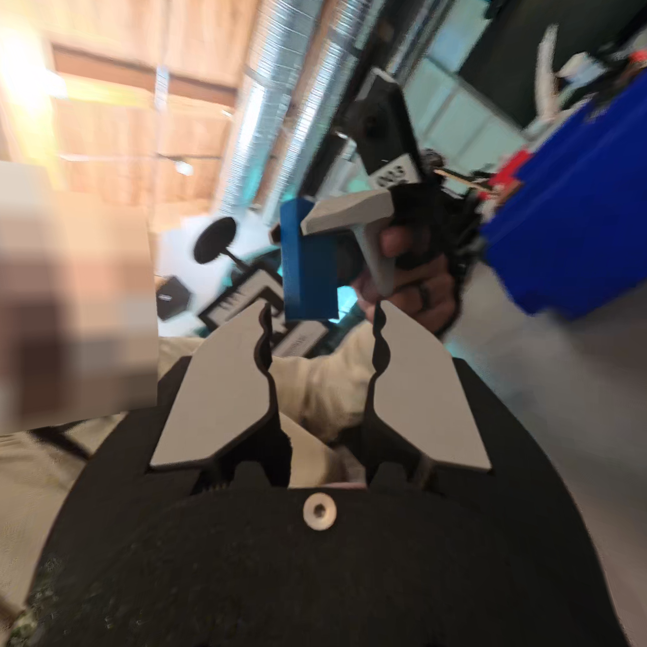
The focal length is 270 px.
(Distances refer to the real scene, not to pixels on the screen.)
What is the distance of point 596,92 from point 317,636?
4.529ft

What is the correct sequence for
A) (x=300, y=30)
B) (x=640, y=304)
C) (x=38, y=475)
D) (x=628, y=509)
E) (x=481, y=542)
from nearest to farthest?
(x=481, y=542) < (x=628, y=509) < (x=640, y=304) < (x=38, y=475) < (x=300, y=30)

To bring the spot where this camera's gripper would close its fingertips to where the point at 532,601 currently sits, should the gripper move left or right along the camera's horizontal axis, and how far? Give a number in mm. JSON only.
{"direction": "right", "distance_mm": 31}

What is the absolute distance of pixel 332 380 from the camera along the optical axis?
0.412 meters

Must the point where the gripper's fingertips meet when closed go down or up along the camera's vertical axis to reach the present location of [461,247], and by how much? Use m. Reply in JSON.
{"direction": "up", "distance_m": 0.265}

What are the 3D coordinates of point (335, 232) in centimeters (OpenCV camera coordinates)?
(0.6, -4.7, 14.1)

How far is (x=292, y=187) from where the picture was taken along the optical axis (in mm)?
3766

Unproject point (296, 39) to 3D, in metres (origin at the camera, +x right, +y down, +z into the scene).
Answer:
(-0.232, -2.397, 2.294)

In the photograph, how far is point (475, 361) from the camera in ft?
1.092

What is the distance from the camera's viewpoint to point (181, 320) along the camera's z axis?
3684mm

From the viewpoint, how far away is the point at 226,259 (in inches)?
133.32

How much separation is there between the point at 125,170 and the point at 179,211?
68.3cm

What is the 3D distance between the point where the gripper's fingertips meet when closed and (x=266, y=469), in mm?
212

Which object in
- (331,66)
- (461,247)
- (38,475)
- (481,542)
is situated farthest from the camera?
(331,66)

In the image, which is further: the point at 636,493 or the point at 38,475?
the point at 38,475

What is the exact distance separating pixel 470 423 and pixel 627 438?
141mm

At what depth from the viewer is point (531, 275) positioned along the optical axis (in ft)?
0.766

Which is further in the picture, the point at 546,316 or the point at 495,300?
the point at 495,300

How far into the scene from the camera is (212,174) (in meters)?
3.482

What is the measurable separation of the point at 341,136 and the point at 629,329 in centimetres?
489.3

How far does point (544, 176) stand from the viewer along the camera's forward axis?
35.3 cm

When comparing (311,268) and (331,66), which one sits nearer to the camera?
(311,268)

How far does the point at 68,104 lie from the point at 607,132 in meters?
3.144

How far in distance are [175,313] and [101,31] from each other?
259.0cm

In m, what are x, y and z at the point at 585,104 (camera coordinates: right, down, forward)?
(0.899, -0.749, 0.930)

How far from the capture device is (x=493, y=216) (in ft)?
1.287

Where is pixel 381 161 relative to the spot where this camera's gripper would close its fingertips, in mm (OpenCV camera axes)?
(49, -126, 84)
